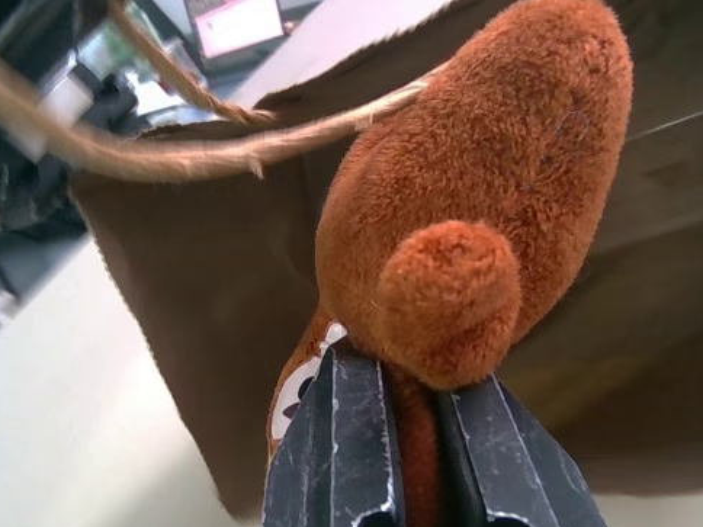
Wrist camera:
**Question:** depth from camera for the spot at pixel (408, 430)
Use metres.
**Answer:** Around 0.071 m.

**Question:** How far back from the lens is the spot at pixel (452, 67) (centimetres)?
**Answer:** Around 8.2 cm.

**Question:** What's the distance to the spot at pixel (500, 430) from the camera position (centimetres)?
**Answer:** Around 6.6 cm.

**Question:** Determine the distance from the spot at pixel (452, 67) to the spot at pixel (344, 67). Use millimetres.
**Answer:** Around 94 mm.

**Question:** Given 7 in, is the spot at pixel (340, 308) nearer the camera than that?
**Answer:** Yes.

